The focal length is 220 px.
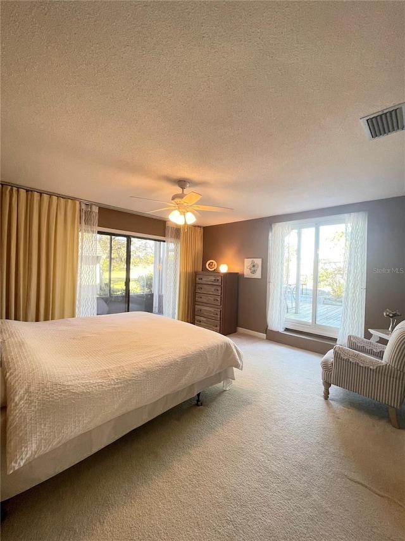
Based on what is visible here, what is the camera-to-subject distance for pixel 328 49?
1.04 meters

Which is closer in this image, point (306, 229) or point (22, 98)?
point (22, 98)

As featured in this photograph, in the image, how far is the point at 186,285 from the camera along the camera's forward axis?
17.1 ft

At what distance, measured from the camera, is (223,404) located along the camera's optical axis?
2.30 m

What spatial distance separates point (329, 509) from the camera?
1.31 meters

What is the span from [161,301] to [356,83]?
177 inches

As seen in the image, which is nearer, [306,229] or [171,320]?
[171,320]

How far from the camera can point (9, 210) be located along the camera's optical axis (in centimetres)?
304

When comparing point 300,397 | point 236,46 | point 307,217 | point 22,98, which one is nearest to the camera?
point 236,46

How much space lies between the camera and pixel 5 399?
1.24 m

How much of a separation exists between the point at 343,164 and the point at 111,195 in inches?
119

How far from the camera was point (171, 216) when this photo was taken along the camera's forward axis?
2736mm

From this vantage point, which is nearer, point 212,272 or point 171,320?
point 171,320

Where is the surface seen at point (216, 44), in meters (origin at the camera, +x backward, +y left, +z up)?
(-1.03, -0.06, 1.06)

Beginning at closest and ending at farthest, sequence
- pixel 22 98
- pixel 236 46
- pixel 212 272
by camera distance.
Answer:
pixel 236 46 → pixel 22 98 → pixel 212 272

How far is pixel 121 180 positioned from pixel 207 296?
9.50 ft

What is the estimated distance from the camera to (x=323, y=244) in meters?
3.96

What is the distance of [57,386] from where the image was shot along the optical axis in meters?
1.27

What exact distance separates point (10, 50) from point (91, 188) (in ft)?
6.71

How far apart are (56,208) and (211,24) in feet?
11.0

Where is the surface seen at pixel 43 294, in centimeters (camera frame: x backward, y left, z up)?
(-327, 234, -35)

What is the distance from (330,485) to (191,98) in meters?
2.64

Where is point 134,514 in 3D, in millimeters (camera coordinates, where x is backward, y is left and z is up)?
(-1253, 385, -1383)
